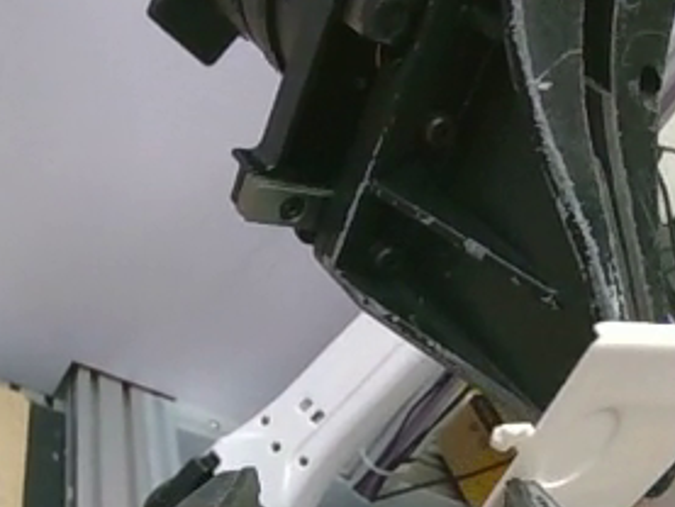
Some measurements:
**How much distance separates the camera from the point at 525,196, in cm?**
Maybe 18.3 cm.

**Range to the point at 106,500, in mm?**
720 mm from the camera.

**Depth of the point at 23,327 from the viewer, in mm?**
Estimated at 805 mm.

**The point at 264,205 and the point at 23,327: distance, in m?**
About 0.650 m.

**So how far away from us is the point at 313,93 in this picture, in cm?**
The depth is 20.4 cm.

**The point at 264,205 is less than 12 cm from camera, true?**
No

